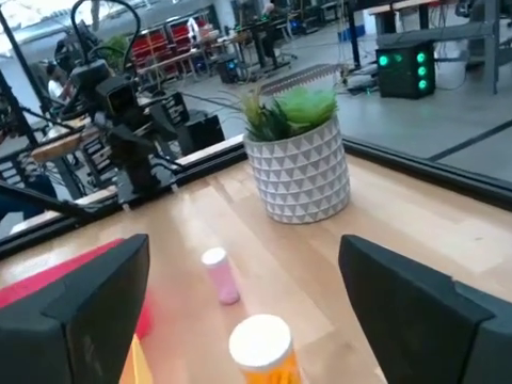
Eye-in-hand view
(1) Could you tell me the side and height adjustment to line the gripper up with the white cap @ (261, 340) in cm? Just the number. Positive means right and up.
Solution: (2.2, -13.1)
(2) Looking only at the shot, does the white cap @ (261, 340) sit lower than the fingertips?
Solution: yes
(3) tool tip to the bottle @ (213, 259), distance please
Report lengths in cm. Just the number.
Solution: 26.0
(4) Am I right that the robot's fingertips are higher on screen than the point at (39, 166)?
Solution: no
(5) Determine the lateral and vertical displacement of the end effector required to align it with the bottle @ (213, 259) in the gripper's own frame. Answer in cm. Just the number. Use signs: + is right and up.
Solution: (-1.3, -14.0)
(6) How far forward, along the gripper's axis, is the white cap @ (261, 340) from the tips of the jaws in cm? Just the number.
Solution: 9.6
